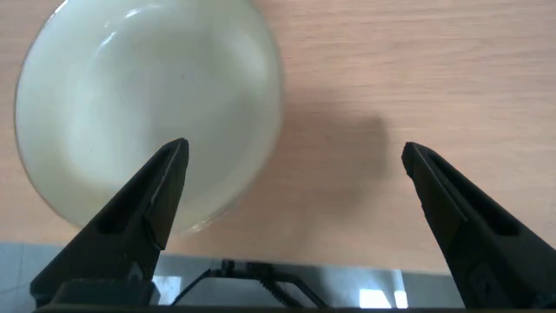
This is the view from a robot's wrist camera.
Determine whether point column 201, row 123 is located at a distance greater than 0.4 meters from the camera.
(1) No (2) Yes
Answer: (1) No
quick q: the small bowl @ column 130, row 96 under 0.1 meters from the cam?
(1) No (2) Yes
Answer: (1) No
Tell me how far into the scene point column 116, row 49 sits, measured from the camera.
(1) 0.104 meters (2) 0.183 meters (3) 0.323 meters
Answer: (2) 0.183 meters
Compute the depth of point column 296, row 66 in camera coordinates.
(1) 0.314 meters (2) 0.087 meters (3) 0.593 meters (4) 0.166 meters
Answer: (4) 0.166 meters
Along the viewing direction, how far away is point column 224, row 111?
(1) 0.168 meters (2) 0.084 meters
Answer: (1) 0.168 meters
